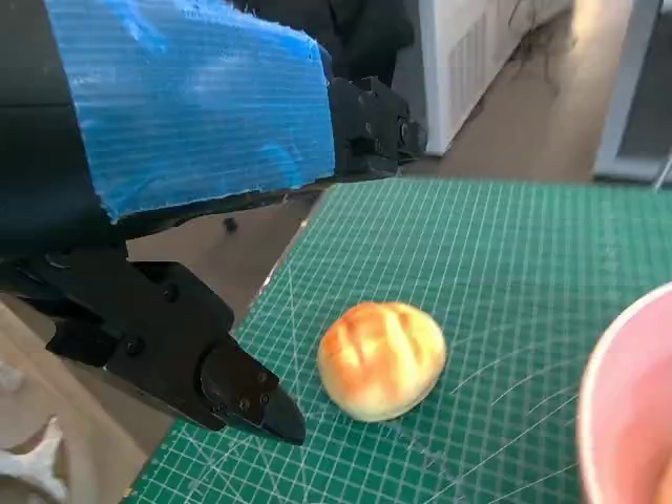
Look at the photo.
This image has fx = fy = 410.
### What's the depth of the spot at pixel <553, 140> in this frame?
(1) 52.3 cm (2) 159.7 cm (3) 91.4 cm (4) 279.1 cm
(2) 159.7 cm

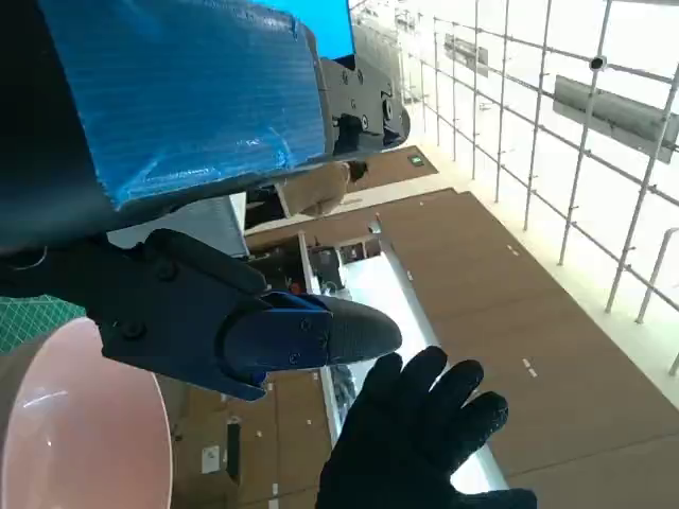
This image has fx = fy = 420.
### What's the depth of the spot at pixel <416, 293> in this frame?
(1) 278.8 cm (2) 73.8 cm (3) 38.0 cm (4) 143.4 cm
(1) 278.8 cm

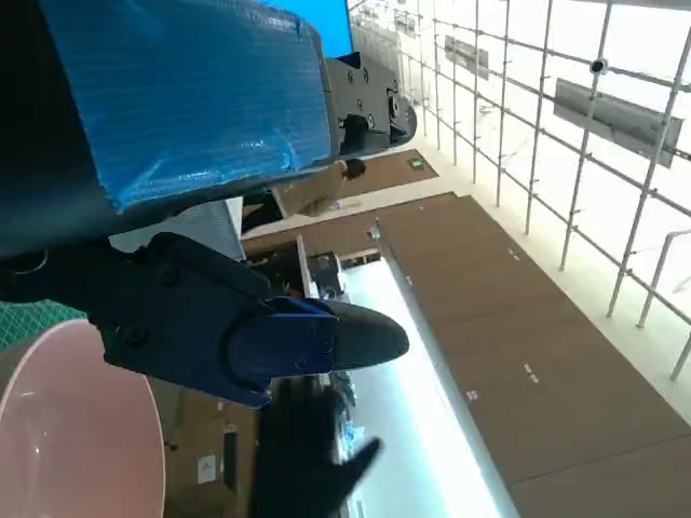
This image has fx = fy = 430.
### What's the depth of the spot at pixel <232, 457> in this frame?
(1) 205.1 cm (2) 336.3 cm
(1) 205.1 cm

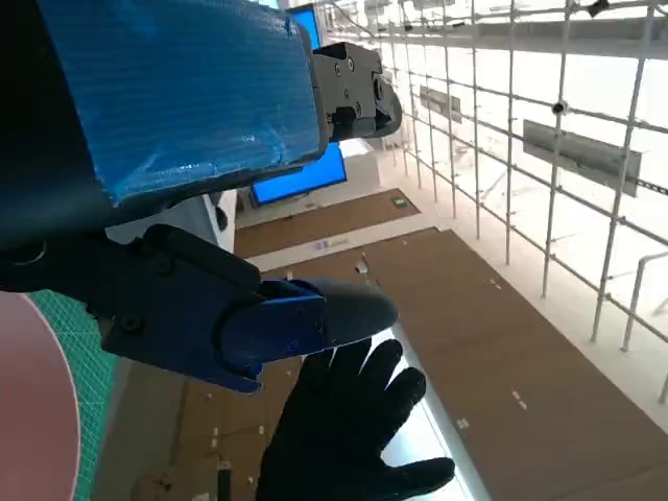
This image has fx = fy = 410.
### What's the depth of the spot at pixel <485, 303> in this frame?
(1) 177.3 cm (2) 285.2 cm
(2) 285.2 cm

